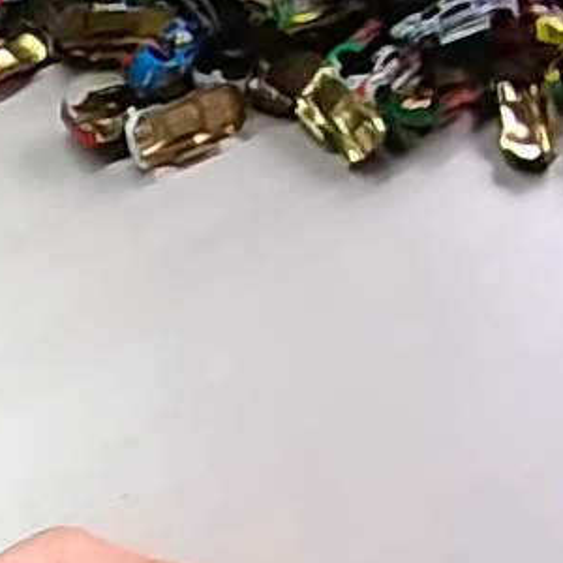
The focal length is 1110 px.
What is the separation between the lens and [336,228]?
21.54 inches

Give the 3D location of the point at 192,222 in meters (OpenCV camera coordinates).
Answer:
(-0.043, -0.028, 0.526)

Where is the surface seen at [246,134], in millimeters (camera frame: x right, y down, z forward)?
(-17, -73, 544)

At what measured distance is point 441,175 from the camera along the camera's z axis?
1.812 feet

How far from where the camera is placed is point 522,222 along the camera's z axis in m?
0.56

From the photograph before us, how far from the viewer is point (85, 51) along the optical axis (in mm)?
545

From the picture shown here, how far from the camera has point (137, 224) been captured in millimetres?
516

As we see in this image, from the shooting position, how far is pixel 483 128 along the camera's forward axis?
56.3 cm

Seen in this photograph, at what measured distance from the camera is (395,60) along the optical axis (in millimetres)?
554

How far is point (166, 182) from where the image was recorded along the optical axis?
1.716 feet

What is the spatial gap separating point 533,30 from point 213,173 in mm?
189

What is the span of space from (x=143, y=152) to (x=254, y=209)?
0.199 ft

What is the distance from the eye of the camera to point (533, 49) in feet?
1.91

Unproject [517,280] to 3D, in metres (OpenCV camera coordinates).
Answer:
(0.118, -0.001, 0.575)
